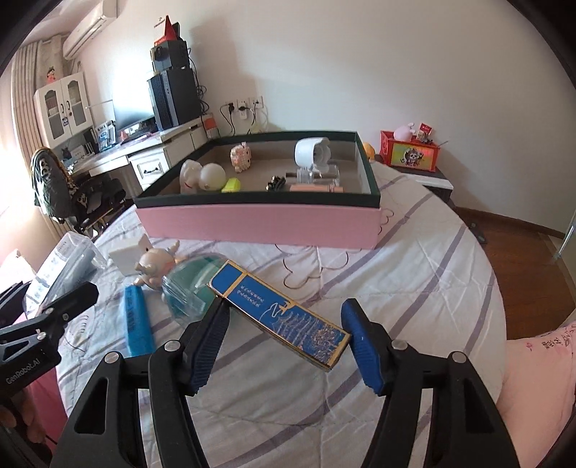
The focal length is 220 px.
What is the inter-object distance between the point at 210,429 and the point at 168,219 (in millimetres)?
220

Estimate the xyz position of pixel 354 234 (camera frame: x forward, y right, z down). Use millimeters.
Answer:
(200, 66, -11)

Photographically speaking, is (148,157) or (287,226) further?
(148,157)

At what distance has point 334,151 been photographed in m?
0.367

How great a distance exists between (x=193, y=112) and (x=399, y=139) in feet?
4.113

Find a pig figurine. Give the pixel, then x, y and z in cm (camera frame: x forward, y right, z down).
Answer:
(155, 266), at (17.4, -11.5, 1.8)

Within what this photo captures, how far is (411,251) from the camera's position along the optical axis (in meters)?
0.195

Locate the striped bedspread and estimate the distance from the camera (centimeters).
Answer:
[414,259], 18.7 centimeters

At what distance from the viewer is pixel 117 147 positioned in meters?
1.255

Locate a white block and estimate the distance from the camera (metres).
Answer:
(130, 252), 0.197 metres

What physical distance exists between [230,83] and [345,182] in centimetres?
132.7

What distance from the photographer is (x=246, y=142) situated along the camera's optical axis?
1.273ft

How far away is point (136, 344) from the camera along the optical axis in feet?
0.432

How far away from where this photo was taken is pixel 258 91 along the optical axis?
113.4 cm

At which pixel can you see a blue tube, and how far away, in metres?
(135, 320), 0.149 metres

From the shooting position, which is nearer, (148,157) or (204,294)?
(204,294)

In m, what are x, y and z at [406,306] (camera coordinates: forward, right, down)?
(0.152, 0.097, 0.048)

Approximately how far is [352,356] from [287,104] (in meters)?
1.408

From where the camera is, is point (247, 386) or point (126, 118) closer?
point (247, 386)

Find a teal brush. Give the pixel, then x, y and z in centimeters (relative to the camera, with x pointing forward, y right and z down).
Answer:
[191, 288], at (13.8, -6.2, 2.8)

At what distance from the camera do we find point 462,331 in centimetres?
12.4

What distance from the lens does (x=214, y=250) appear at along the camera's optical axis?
23.1 centimetres
